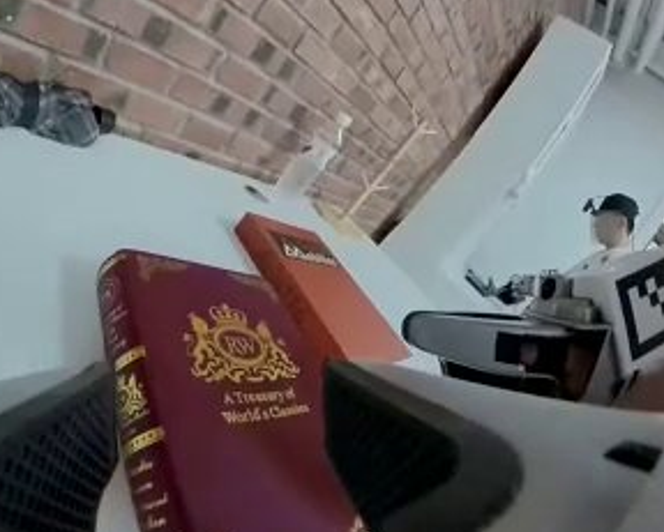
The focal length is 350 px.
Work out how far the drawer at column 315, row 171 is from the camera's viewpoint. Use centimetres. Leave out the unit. Can't see any drawer
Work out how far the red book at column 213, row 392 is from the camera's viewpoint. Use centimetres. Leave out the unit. 19.4
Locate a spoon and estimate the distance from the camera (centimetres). Can't see any spoon
